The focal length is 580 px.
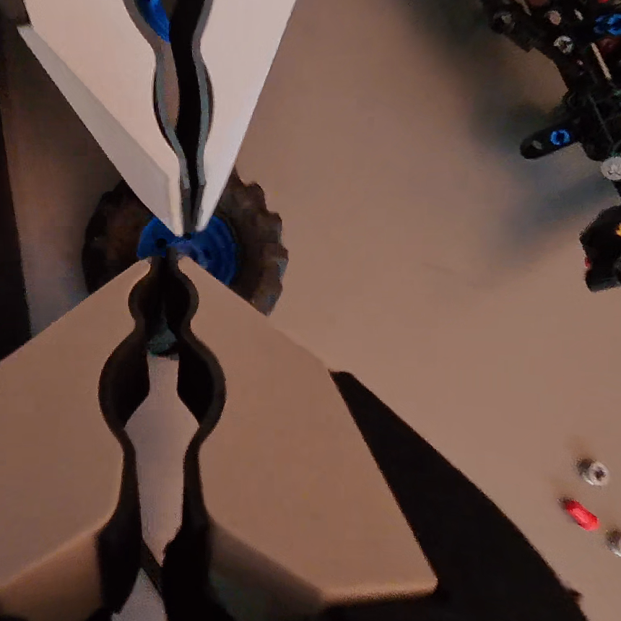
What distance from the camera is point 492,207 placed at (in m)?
0.228

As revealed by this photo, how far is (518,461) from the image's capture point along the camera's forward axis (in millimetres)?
219

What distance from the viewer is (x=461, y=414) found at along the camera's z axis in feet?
0.696

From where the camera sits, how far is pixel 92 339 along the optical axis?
9.5cm

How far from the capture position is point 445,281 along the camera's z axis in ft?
0.709

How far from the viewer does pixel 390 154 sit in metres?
0.213

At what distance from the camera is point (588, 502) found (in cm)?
22.9

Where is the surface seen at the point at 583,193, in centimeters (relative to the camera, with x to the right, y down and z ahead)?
(9.2, -4.2, 24.6)

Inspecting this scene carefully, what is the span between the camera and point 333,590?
0.066 metres

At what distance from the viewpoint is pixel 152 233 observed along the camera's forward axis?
0.158m
